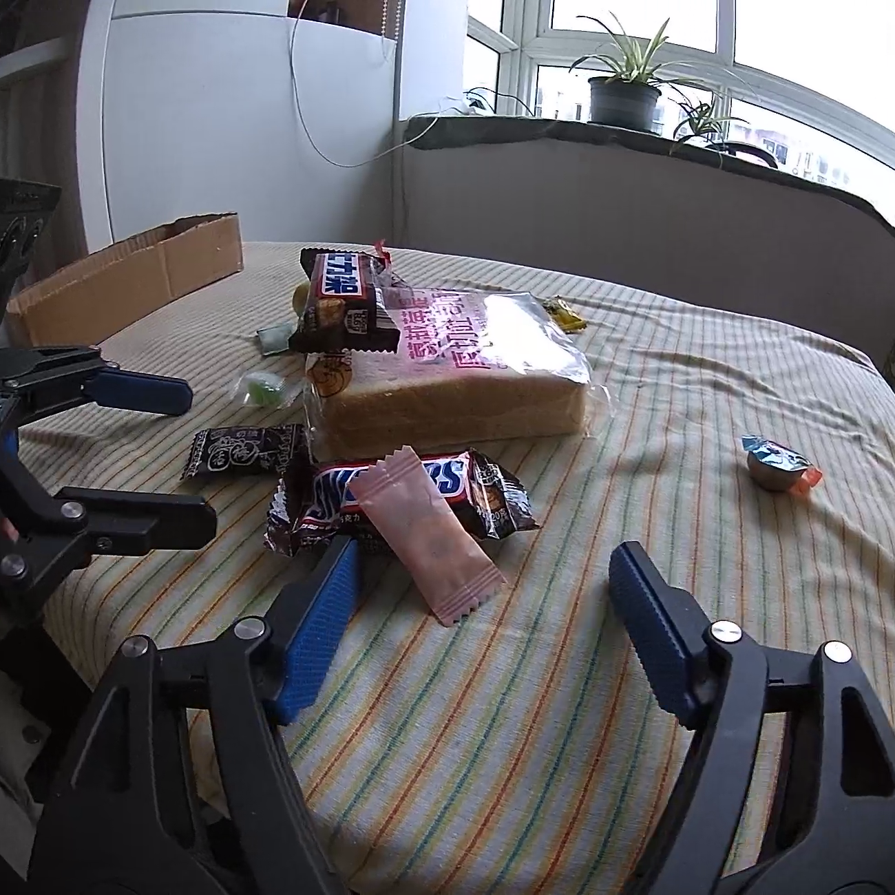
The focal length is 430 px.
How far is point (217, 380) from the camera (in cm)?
19.7
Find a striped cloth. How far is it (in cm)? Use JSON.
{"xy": [505, 750], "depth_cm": 7.8}
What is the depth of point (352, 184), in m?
0.687
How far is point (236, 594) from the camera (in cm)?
10.4
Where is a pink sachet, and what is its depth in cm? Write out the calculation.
Pixel: (398, 495)
Edge pixels: (377, 462), (476, 606)
Size in pixels = sqrt((476 - 377)**2 + (606 - 462)**2) = 175 px
Actual size ~ 4.8 cm
Distance = focal length * actual size / size in pixels = 430 * 4.8 / 175 = 11.8 cm
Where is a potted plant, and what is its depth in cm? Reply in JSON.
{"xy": [624, 98], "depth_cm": 57.5}
